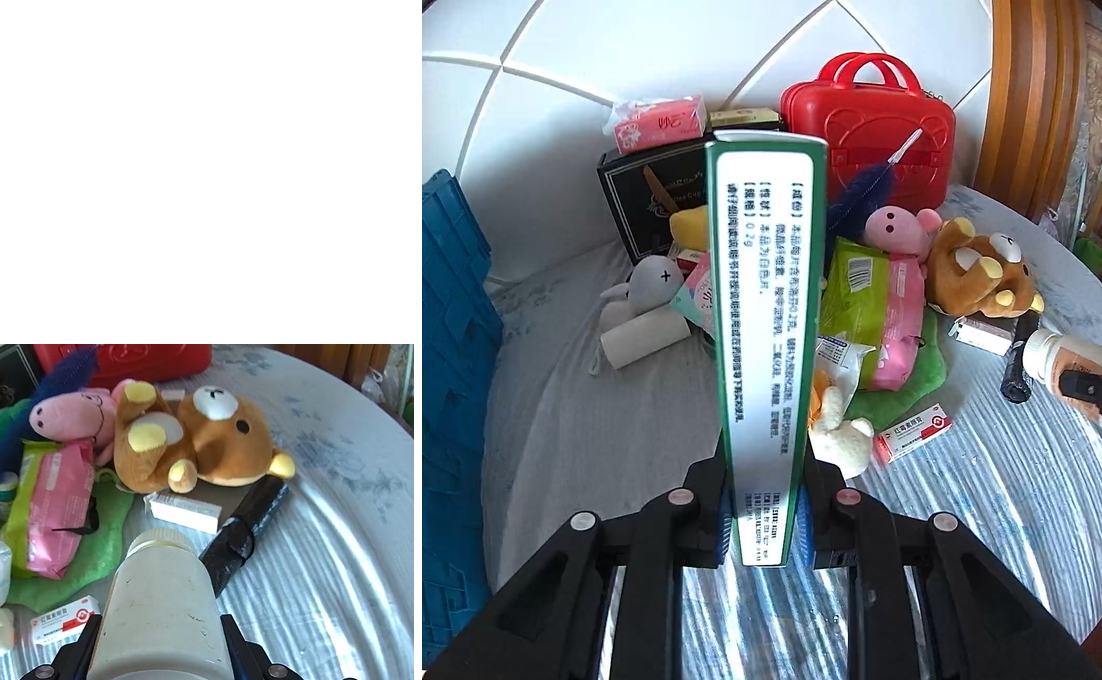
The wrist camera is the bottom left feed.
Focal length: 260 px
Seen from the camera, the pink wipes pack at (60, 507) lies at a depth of 22.1 centimetres.
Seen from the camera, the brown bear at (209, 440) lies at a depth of 24.1 centimetres.
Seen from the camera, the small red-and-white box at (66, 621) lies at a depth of 20.1 centimetres.
